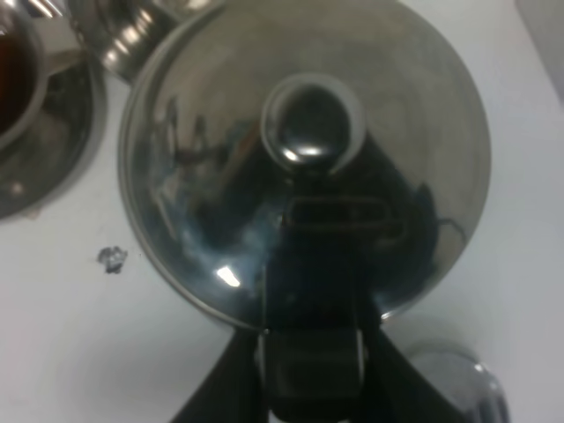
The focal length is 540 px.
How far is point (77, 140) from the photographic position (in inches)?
7.84

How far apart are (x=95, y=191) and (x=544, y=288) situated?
25.7 cm

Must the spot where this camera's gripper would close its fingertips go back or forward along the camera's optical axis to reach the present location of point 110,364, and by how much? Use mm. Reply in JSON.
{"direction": "back", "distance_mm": 19}

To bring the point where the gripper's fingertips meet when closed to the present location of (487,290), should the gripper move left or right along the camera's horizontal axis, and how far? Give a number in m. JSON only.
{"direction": "right", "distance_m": 0.109}

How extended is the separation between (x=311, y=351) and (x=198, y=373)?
13.1cm

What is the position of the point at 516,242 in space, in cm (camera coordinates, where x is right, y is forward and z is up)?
(13.4, 31.2, -1.7)

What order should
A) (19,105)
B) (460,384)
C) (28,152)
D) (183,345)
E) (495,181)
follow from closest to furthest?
1. (19,105)
2. (28,152)
3. (183,345)
4. (460,384)
5. (495,181)

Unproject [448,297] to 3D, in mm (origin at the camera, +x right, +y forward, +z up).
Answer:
(86, 281, -44)

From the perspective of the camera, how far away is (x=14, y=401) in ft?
0.604

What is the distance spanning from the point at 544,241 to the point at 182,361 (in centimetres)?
22.8

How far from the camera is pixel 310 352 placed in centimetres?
9.6

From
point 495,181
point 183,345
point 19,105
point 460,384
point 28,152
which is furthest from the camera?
point 495,181

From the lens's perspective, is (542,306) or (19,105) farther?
(542,306)

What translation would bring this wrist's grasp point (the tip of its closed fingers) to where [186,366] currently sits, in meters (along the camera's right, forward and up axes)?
(-0.041, 0.092, -0.031)

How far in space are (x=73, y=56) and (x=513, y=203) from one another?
246mm

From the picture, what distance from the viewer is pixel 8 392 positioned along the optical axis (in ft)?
0.601

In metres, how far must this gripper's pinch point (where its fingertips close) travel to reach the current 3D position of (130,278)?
0.105

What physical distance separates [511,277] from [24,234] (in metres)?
0.250

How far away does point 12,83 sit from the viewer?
165 mm

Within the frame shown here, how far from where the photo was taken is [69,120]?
197mm

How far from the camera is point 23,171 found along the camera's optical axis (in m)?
0.187

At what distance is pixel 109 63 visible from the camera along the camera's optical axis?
20.5 cm

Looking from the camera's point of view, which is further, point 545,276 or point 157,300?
point 545,276

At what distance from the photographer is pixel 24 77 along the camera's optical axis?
0.165 meters

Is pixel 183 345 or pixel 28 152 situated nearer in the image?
pixel 28 152

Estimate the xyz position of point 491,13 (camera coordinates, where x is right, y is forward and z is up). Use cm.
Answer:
(12.3, 32.1, 11.8)

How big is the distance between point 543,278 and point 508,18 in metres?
0.157
